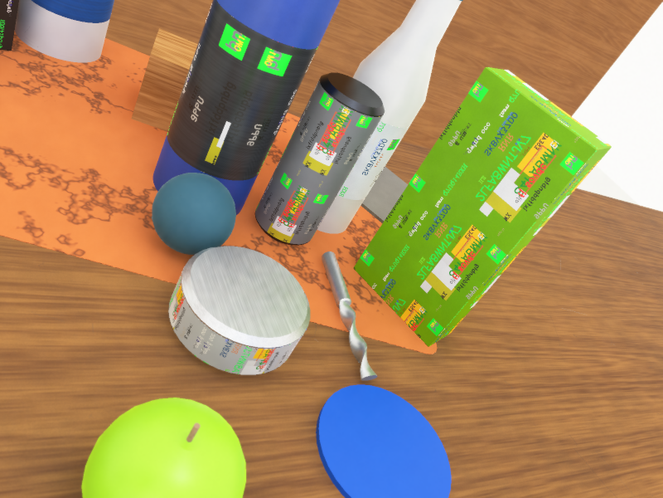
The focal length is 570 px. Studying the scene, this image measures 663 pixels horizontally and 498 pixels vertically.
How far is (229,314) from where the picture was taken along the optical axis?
0.326m

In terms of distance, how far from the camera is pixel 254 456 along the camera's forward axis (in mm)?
306

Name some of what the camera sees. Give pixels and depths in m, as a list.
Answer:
- box (476, 202): 0.401 m
- can (318, 158): 0.413 m

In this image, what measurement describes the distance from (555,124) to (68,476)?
0.334 m

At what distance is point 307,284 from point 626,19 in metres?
1.157

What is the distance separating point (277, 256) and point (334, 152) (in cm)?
9.6

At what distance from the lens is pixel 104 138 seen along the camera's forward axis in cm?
45.9

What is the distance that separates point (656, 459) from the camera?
0.480 meters

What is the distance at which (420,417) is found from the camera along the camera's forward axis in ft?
1.250

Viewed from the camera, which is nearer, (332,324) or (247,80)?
(247,80)

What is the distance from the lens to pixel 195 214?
36.5 cm

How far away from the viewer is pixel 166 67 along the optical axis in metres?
0.473

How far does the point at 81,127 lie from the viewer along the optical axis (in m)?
0.456

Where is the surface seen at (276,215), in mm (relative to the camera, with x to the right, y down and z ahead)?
(-44, -27, 447)

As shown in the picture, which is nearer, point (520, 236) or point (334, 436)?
point (334, 436)

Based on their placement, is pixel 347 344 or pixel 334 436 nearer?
pixel 334 436

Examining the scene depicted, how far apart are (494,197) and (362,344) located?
13.8cm

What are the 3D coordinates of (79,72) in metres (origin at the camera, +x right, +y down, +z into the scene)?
(-0.230, -0.161, 0.517)
